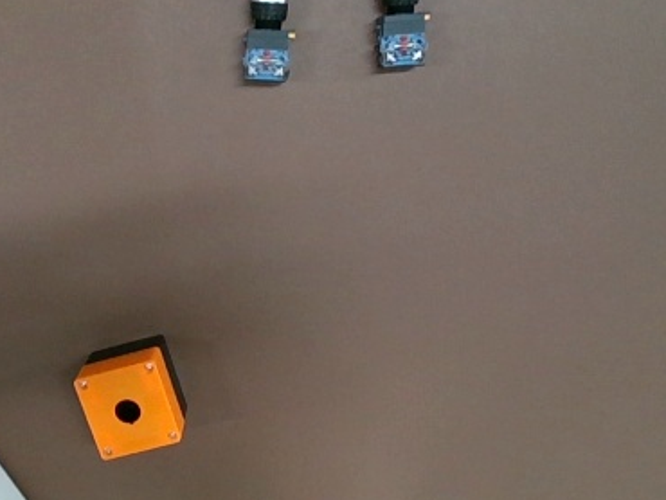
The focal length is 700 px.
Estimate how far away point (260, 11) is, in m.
0.541
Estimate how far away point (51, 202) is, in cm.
60.7
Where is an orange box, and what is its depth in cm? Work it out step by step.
Position in the image: (126, 387)
Endpoints: (115, 348), (147, 449)
Span in pixels = sqrt((147 - 115)**2 + (449 - 348)**2) = 106 px
True span ~ 9.3 cm
Distance from the camera = focal length * true span / span in pixels = 700 * 9.3 / 106 = 61.4 cm
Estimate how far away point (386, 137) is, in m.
0.586
